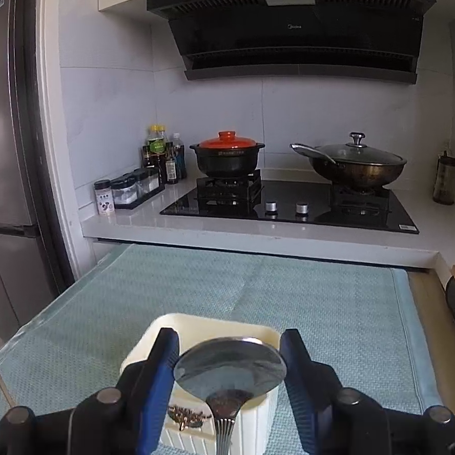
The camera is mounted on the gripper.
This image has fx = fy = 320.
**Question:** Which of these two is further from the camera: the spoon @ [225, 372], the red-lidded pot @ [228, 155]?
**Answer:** the red-lidded pot

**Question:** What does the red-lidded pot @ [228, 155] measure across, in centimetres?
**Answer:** 20.1 centimetres

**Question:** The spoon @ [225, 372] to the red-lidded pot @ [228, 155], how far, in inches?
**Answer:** 35.6 inches

